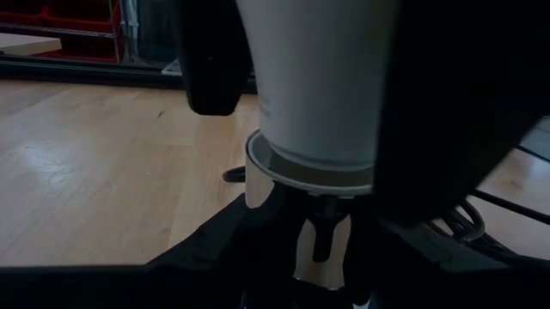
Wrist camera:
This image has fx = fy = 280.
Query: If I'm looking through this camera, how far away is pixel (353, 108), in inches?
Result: 2.4 inches
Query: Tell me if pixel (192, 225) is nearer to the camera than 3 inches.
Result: no
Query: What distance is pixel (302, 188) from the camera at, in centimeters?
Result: 7.2 centimeters
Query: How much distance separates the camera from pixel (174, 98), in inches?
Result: 17.9 inches
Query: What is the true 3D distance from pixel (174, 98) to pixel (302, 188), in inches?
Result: 17.0 inches
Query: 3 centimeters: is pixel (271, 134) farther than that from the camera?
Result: yes
